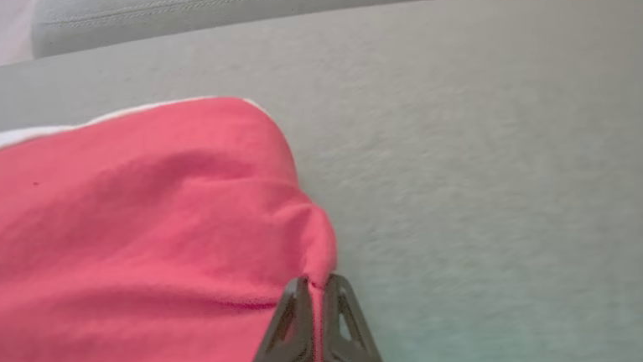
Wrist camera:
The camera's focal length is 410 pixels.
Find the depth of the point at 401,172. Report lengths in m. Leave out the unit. 0.180
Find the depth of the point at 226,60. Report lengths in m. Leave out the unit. 0.269
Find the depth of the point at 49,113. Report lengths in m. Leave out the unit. 0.243
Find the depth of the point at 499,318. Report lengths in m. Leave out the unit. 0.131
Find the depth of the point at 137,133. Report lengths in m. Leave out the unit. 0.152
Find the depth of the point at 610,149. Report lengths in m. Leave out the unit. 0.182
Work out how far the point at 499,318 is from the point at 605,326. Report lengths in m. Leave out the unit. 0.033
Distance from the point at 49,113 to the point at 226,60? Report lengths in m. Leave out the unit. 0.108
